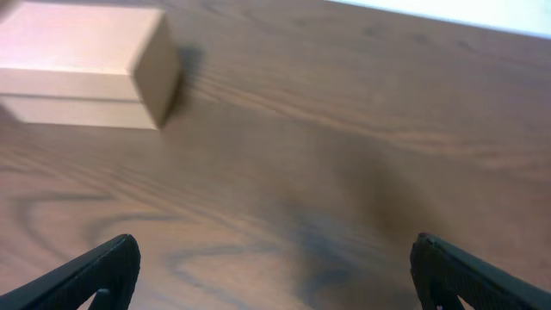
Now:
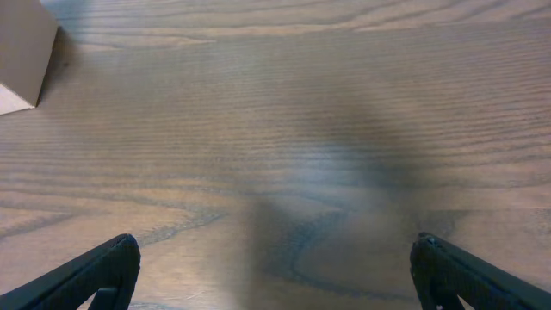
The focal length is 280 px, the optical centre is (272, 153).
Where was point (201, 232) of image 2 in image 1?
[257, 255]
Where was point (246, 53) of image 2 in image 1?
[310, 135]
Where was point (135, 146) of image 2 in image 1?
[222, 182]
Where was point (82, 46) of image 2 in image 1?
[195, 92]
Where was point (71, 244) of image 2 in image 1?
[172, 237]
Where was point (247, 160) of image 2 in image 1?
[296, 216]
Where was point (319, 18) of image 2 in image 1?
[368, 124]
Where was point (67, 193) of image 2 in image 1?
[172, 201]
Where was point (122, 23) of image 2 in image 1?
[226, 82]
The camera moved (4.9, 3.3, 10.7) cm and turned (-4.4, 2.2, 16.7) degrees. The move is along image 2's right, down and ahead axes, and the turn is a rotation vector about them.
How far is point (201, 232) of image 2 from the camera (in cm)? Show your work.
In image 1: (257, 255)
Lens distortion: small
Corrected for the turn = (257, 255) rotated by (4.4, -2.2, -16.7) degrees = (273, 233)
Shift in x = 273 − 201 = 72 px
Pixels from centre = 273 − 272 = 1 px
Depth = (focal length × move right − pixels from centre × move ahead) / shift = (280 × 4.9 − 1 × 10.7) / 72 = (1372 − 10.7) / 72 = 1361.3 / 72 = 18.9 cm
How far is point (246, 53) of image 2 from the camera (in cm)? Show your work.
In image 1: (310, 135)
Lens distortion: small
Corrected for the turn = (310, 135) rotated by (4.4, -2.2, -16.7) degrees = (290, 105)
Shift in y = 105 − 53 = 52 px
Pixels from centre = 105 − 153 = -48 px
Depth = (focal length × move down − pixels from centre × move ahead) / shift = (280 × 3.3 − (-48) × 10.7) / 52 = (924 − (-513.6)) / 52 = 1437.6 / 52 = 27.6 cm
